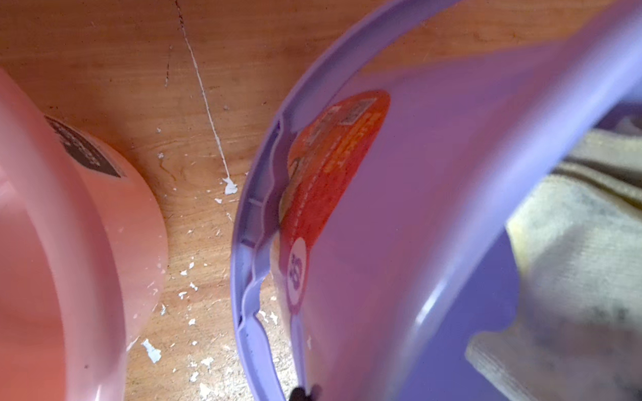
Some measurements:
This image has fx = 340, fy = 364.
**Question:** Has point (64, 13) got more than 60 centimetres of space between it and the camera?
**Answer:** no

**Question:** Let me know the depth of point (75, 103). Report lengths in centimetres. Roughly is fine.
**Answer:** 27 centimetres

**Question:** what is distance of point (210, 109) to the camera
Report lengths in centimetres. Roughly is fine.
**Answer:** 28 centimetres

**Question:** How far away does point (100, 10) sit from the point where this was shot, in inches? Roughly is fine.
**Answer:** 10 inches

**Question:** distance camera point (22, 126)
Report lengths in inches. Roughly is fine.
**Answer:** 4 inches

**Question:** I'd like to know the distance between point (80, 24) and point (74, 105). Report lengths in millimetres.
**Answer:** 57 millimetres

